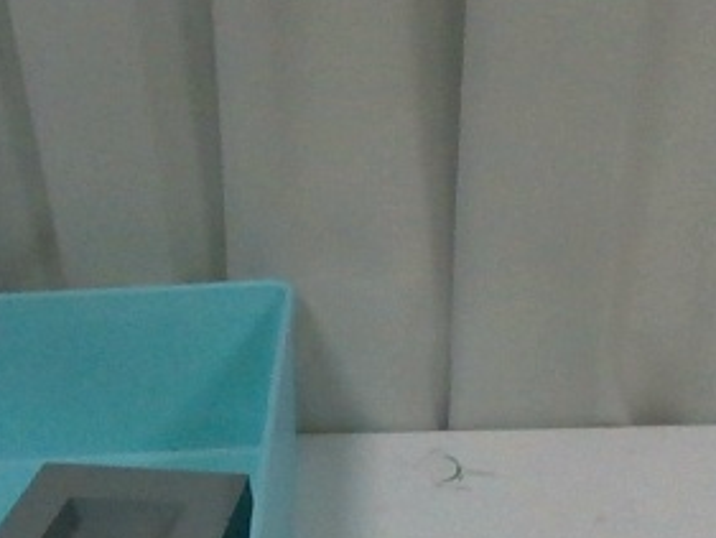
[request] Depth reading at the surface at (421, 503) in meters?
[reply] 0.518
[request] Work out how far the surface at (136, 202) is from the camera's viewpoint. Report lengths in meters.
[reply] 0.508
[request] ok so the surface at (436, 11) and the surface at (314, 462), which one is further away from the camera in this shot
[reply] surface at (314, 462)
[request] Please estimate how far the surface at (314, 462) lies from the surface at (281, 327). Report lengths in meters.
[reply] 0.107
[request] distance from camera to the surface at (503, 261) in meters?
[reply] 0.510
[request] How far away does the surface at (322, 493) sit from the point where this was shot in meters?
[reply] 0.531
